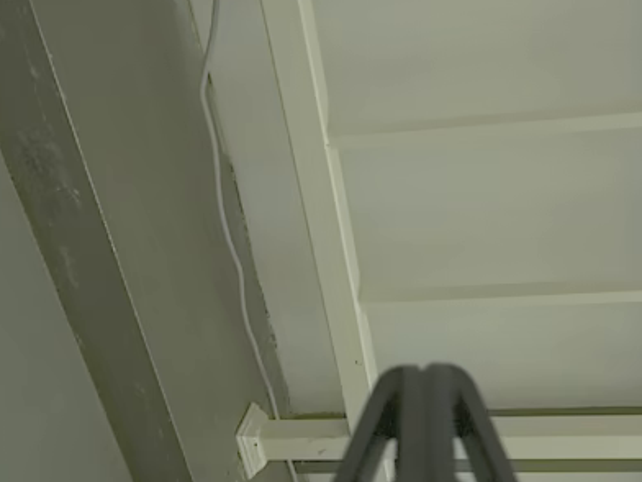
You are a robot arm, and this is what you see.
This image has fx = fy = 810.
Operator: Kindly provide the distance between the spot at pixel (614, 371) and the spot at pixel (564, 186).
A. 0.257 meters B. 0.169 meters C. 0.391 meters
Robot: A.
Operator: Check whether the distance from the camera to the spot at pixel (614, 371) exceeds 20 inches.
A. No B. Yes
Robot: B.
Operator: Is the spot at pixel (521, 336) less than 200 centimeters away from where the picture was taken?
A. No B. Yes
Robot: B.
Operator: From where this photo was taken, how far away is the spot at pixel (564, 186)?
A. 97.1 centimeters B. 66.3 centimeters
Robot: A.
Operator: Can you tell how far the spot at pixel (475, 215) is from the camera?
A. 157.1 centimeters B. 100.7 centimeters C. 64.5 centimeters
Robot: B.
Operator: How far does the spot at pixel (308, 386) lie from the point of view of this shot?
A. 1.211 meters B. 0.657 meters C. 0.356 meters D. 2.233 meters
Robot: A.
